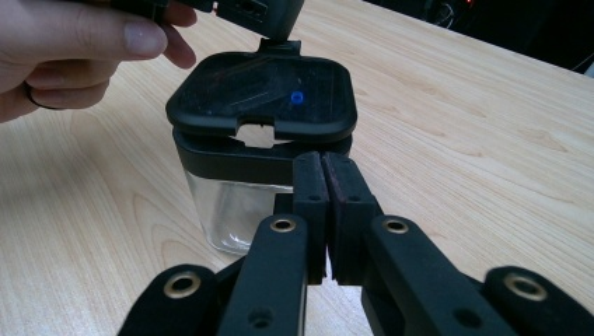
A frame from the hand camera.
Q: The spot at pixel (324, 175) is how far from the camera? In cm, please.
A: 9.3 cm
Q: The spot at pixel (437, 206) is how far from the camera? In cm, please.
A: 20.4 cm
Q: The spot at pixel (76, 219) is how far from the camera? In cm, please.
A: 18.6 cm
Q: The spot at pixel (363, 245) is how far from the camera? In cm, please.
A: 7.6 cm
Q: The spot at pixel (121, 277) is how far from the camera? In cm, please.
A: 16.1 cm
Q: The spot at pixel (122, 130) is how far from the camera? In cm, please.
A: 24.7 cm
